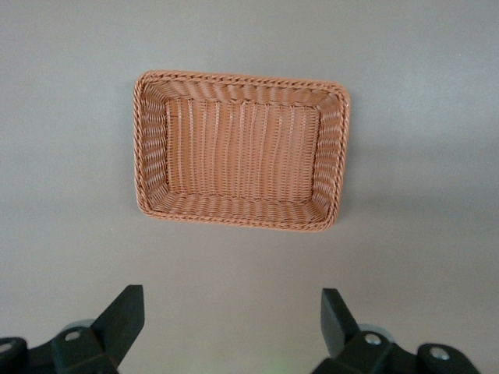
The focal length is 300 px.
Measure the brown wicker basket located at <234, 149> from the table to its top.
6.1 centimetres
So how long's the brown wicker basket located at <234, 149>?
34.5 centimetres
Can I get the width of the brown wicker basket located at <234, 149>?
24.4 centimetres
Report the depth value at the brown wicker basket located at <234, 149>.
55.1 centimetres
